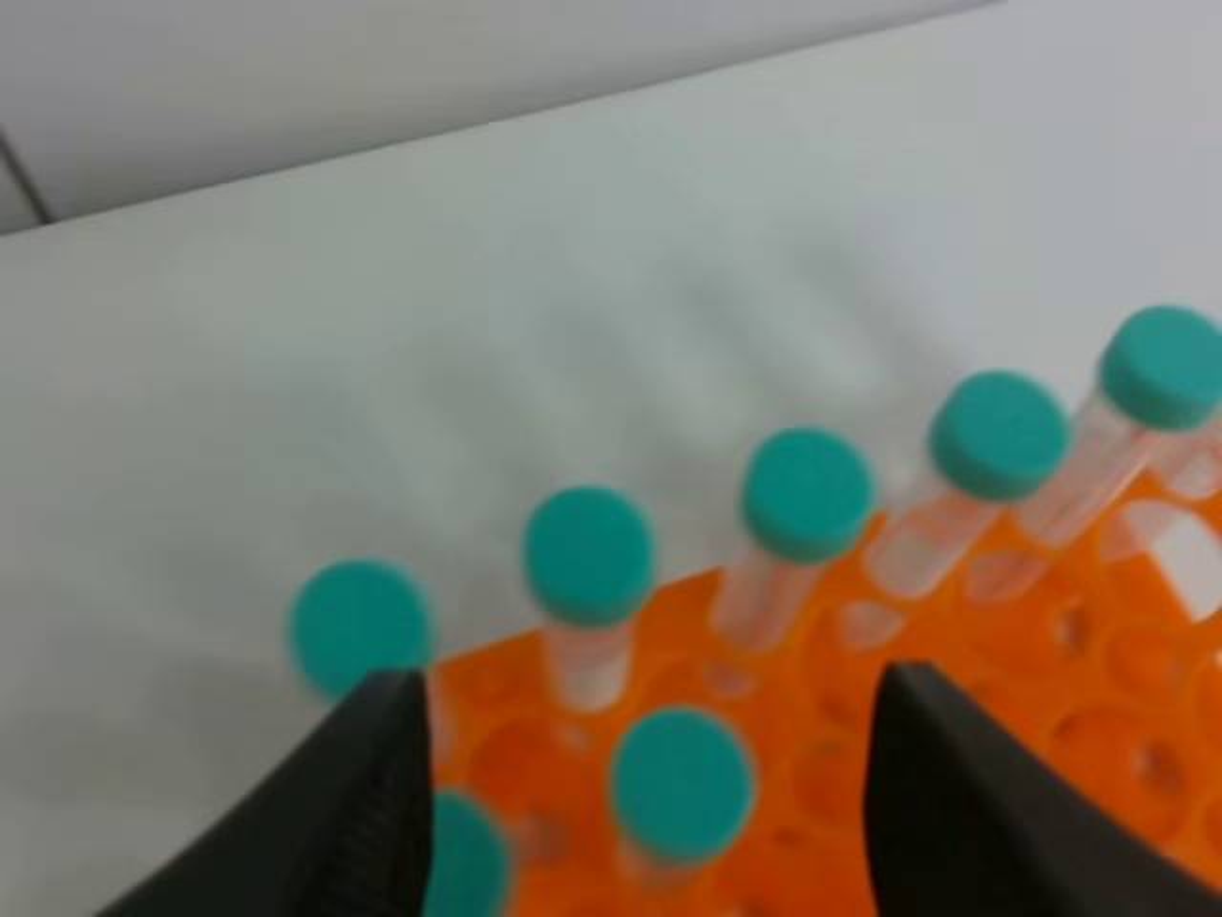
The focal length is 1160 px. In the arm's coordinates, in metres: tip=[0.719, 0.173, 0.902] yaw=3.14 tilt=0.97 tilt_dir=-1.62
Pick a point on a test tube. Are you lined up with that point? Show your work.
Test tube: at (587, 562)
Where the gripper would land, going straight down: (626, 843)
Offset right in the picture ≈ -0.005 m
Offset up in the picture ≈ 0.041 m
Picture right, in the arm's axes = (cos(yaw), sin(yaw)) = (cos(3.14), sin(3.14)) = (-1.000, 0.002)
Picture up, in the arm's axes = (-sin(yaw), cos(yaw)) = (-0.002, -1.000)
Move = offset right · picture right + offset up · picture up = -0.005 · (-1.000, 0.002) + 0.041 · (-0.002, -1.000) = (0.005, -0.041) m
New position = tip + move = (0.719, 0.173) + (0.005, -0.041) = (0.724, 0.132) m
Distance to move = √(0.005² + (-0.041)²) = 0.041 m
Lined up (within 0.02 m)? 0.041 ≥ 0.02, so no
